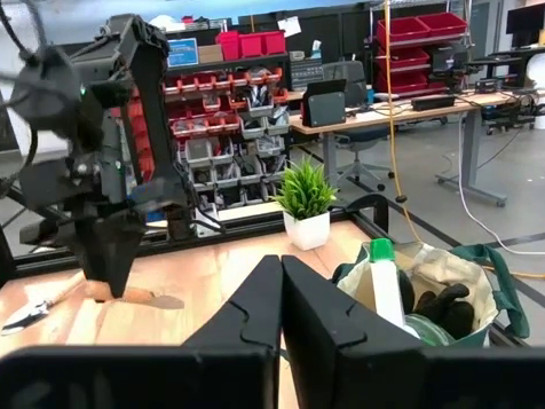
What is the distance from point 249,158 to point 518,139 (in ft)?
12.335

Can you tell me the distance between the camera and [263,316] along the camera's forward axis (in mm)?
67

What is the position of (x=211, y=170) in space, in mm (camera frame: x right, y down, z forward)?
(-398, -221, 2357)

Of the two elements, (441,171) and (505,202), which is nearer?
(505,202)

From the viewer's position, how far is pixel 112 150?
1.278 ft

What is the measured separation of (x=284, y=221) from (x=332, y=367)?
0.742 meters

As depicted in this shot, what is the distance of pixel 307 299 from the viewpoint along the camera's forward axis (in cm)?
7.6

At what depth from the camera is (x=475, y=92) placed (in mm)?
3022

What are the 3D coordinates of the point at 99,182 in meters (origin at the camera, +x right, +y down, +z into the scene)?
(-0.176, -0.022, 0.359)

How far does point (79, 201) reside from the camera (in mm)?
362

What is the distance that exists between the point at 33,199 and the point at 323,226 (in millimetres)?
491

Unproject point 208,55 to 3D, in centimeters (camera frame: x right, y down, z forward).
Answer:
(-38.3, -89.2, 218.3)

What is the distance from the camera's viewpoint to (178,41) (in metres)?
2.119

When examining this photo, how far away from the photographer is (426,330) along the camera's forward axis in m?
0.306

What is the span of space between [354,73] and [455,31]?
7.263 feet

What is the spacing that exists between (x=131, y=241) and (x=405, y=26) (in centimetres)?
538.7

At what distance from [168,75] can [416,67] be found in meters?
3.612

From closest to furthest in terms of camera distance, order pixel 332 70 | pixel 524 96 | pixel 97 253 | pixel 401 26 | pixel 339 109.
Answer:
pixel 97 253, pixel 339 109, pixel 524 96, pixel 332 70, pixel 401 26

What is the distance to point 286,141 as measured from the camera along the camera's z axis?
7.918ft

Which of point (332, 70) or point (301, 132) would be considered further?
point (332, 70)

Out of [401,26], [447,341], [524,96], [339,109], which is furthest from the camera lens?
[401,26]

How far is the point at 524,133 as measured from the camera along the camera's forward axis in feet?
15.618

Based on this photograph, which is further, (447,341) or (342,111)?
(342,111)
